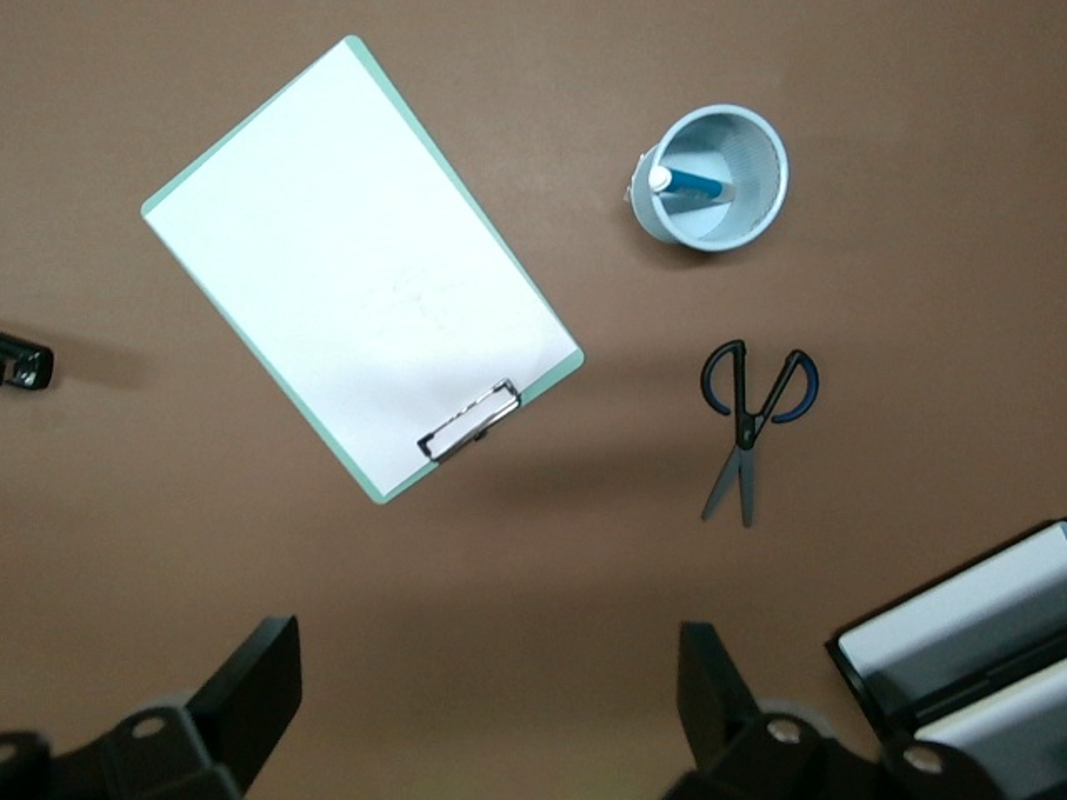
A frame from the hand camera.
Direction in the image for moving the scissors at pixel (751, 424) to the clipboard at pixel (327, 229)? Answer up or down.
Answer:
Up.
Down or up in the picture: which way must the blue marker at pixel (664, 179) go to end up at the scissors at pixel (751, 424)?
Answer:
Down.
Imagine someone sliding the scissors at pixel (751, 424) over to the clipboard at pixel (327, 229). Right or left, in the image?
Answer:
Left.
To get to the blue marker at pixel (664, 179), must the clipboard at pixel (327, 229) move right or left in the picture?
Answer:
Right.
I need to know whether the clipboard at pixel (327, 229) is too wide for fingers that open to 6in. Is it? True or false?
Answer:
True.
